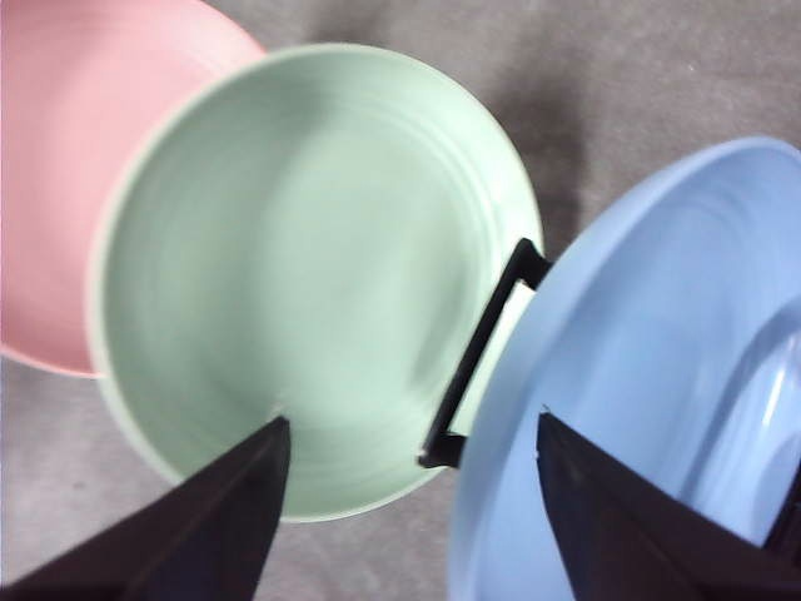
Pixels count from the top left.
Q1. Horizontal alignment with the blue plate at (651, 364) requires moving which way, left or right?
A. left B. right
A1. B

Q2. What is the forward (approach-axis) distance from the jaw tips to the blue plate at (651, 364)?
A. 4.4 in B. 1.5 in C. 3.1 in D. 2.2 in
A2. D

